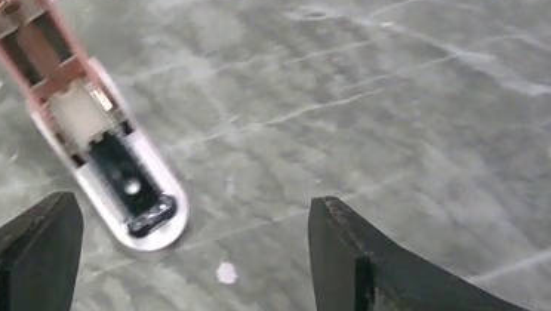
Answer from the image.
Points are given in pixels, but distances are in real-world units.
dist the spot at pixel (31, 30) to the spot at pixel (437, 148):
14.8 cm.
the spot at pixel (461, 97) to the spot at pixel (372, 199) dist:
5.2 cm.
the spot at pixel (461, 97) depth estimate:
24.7 cm.
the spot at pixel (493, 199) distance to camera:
24.3 cm.
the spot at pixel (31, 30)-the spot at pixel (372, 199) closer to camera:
The spot at pixel (31, 30).
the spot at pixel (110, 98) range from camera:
21.2 cm.
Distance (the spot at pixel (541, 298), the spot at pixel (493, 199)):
3.8 cm.
